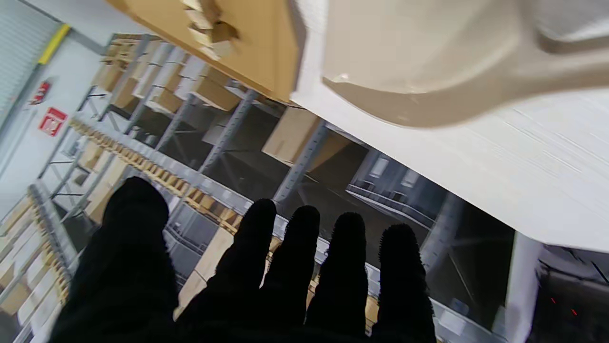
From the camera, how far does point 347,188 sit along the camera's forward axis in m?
0.61

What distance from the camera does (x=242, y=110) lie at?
28.97 inches

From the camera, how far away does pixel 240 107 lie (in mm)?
740
